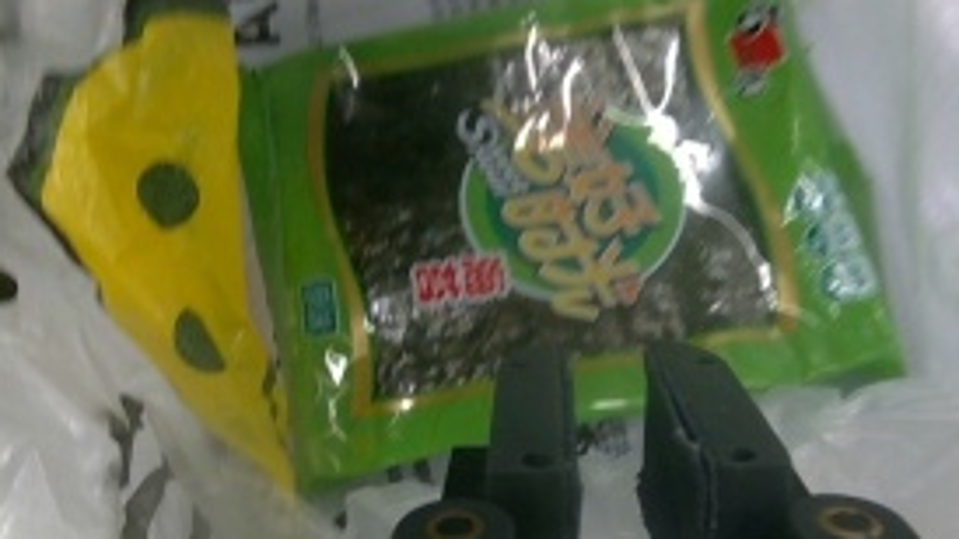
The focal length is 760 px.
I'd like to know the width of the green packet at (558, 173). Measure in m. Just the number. 0.128
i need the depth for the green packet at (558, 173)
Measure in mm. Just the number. 170
